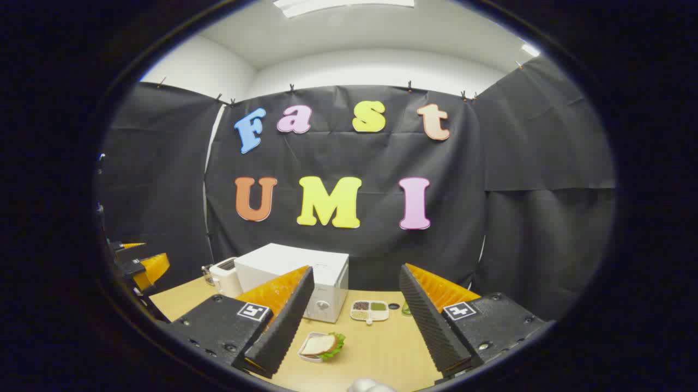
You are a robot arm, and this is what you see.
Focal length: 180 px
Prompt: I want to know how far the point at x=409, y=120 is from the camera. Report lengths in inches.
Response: 35.9 inches.

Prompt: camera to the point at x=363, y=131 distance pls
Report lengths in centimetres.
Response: 94.3 centimetres.

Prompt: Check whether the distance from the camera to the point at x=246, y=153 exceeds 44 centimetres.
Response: Yes.

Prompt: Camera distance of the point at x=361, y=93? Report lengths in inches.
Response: 37.1 inches.

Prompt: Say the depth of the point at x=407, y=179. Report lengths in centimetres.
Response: 89.9 centimetres.

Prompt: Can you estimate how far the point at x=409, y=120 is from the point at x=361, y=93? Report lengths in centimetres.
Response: 37.2 centimetres.

